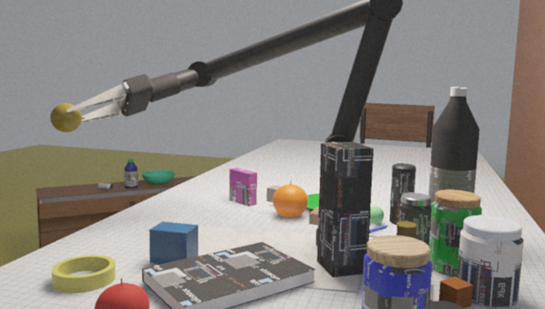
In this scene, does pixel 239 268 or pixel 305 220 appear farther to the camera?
pixel 305 220

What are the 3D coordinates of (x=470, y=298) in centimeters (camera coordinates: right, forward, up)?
(29.0, 71.5, -21.0)

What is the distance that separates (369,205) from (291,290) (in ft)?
0.607

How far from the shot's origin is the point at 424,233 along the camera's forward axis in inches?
36.85

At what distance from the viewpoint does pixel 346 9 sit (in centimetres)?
89.0

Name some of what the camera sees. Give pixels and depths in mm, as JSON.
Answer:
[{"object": "block", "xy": [173, 241], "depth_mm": 843}, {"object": "jar", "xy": [450, 227], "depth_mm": 807}, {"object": "box", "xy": [344, 207], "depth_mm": 790}]

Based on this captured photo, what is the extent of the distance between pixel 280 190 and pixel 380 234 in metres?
0.243

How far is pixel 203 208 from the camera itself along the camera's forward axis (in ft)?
3.962

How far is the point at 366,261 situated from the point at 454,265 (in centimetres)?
29.4

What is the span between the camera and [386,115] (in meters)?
2.845

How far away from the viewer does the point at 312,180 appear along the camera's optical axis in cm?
153.6

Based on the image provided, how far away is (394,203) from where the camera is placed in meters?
1.090

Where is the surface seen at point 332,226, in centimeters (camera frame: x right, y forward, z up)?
(9.7, 79.9, -11.6)

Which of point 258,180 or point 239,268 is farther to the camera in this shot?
point 258,180

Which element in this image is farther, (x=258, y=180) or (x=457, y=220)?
(x=258, y=180)

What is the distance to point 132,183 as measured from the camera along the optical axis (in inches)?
99.68

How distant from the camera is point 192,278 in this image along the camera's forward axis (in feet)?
2.448

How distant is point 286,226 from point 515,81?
1770mm
